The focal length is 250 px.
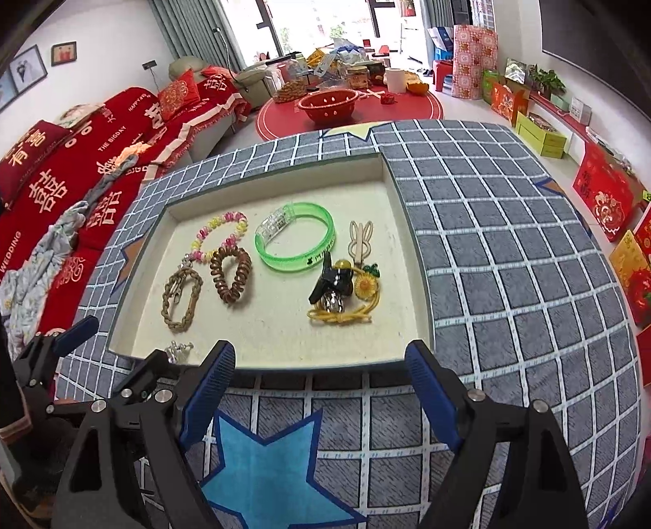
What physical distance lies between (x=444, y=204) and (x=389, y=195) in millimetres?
58

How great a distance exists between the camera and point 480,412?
0.195 feet

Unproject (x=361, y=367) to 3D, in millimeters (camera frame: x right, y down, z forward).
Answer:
(20, 57, 131)

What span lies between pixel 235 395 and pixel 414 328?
141 mm

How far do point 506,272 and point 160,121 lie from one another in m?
2.299

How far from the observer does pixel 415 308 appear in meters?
0.173

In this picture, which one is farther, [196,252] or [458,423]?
[196,252]

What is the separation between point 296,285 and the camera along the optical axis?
0.676ft

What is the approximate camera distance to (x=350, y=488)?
0.111m

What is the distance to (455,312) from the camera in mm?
166

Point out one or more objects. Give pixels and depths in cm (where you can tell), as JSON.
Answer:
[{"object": "green clear bangle", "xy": [295, 243]}, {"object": "checked cloth", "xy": [510, 284], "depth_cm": 16.7}, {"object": "pink-and-yellow bead bracelet", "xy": [220, 235]}, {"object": "shallow cream tray", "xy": [396, 203], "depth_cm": 21.8}, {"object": "tan braided bracelet", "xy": [182, 297]}, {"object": "brown coil hair tie", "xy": [229, 274]}]

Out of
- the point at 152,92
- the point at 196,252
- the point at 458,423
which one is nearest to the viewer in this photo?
the point at 458,423

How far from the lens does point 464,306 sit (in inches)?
6.57

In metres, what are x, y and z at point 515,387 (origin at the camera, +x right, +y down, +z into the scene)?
(0.134, 0.082, 0.122)

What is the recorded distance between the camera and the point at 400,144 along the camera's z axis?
0.311 meters

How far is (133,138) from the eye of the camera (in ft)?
4.112

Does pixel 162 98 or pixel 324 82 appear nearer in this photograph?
pixel 324 82

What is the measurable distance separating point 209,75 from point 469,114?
2.339 metres
